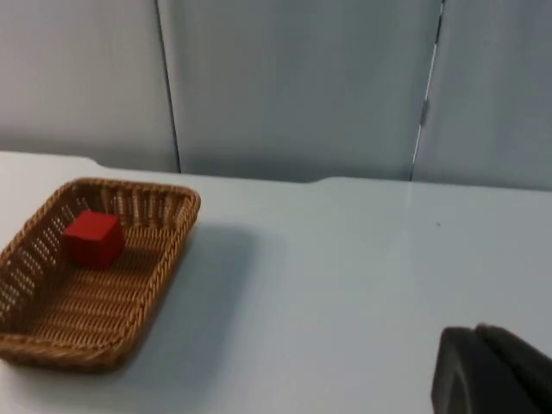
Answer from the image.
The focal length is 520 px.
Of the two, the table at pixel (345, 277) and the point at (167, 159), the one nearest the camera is the table at pixel (345, 277).
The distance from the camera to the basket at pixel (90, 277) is 65 cm.
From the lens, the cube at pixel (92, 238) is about 65 cm away.
